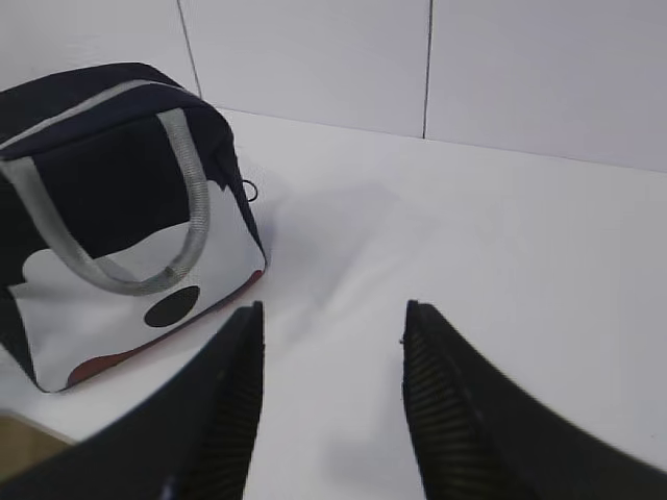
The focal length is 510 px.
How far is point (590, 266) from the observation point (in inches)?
20.59

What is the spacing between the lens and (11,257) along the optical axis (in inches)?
14.73

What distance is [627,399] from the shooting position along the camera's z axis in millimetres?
403

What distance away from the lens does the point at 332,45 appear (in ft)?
2.41

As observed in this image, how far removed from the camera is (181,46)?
854mm

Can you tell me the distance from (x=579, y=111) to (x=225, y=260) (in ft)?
1.56

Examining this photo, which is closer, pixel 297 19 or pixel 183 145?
pixel 183 145

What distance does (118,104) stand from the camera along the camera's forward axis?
1.285ft

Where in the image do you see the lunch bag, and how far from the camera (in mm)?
(114, 197), 380 mm

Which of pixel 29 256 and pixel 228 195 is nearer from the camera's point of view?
pixel 29 256

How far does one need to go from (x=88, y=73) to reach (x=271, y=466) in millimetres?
352

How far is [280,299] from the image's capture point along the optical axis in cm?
51.5

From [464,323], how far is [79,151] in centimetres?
34.8

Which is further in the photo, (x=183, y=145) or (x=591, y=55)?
(x=591, y=55)

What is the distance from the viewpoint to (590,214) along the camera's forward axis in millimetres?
591

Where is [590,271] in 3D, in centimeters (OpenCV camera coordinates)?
(25.6, 4.0, 51.8)

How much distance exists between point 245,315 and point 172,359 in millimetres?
392

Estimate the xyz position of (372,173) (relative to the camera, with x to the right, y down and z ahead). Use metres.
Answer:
(0.050, -0.078, 0.691)
